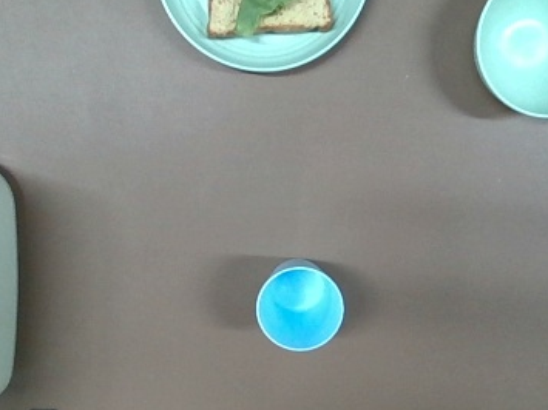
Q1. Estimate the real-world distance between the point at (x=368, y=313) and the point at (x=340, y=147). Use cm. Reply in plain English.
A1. That's roughly 17.3 centimetres.

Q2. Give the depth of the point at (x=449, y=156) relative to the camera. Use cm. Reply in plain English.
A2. Somewhere near 59.3 centimetres.

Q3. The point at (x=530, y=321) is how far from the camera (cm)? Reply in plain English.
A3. The camera is 61.4 centimetres from the point at (x=530, y=321).

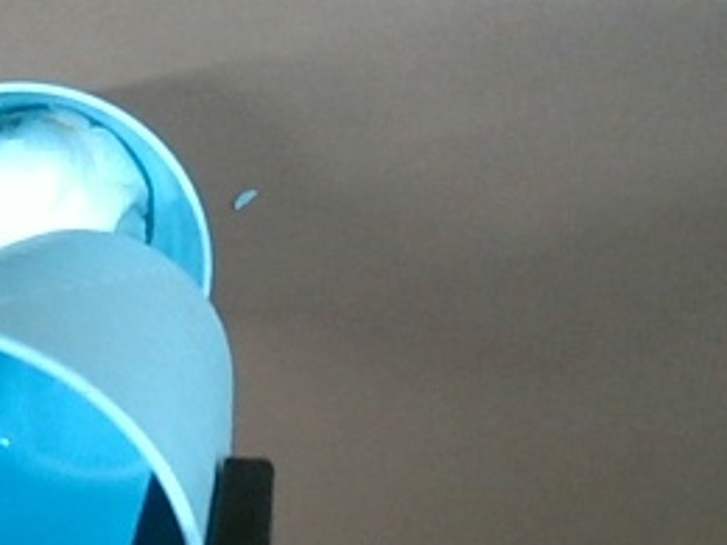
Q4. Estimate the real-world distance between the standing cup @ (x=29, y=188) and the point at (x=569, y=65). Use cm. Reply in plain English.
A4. That's roughly 16.6 centimetres.

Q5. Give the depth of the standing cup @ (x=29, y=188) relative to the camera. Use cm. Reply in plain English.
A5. Somewhere near 22.5 centimetres.

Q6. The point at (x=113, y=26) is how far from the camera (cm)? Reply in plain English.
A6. The camera is 28.4 centimetres from the point at (x=113, y=26).

